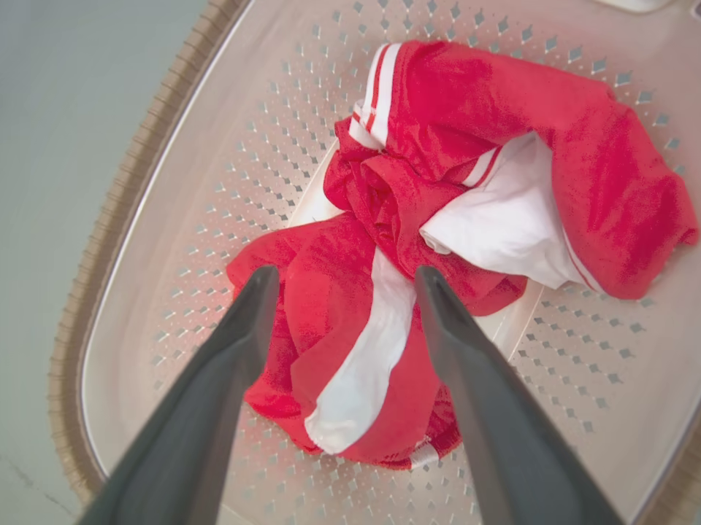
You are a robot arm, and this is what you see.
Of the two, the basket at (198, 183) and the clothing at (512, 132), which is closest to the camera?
the clothing

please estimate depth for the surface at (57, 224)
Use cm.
34.0 cm

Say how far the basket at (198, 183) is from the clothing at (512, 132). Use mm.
164 mm

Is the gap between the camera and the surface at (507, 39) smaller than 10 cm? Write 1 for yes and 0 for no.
0

